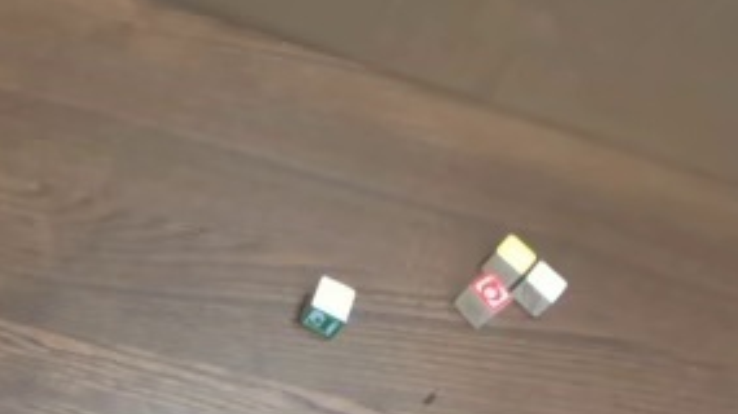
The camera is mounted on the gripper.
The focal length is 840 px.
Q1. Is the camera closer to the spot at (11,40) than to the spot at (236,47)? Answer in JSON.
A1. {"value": true}

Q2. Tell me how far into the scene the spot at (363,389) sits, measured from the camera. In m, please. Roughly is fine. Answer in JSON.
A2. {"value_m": 0.64}

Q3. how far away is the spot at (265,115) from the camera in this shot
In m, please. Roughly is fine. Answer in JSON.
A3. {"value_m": 0.77}

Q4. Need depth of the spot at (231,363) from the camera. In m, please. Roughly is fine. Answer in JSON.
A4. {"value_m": 0.61}

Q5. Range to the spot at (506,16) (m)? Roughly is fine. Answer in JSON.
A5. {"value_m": 0.83}

